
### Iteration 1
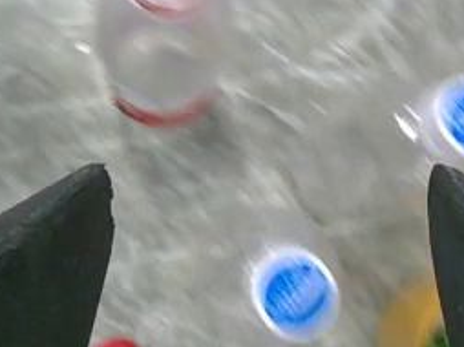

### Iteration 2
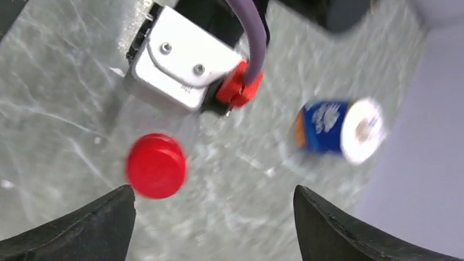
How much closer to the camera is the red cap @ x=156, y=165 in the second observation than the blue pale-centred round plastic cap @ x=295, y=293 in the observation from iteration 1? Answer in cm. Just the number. 8.3
